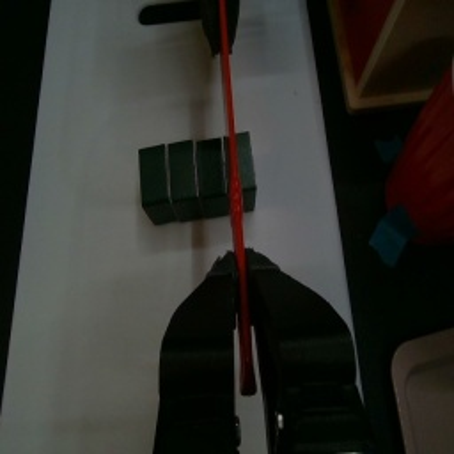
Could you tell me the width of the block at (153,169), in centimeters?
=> Just about 2.2 cm.
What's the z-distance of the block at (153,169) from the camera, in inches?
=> Around 8.5 in.
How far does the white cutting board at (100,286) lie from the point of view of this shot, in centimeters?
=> It's about 23.5 cm away.
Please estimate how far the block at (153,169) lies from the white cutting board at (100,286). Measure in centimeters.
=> 8.9 cm
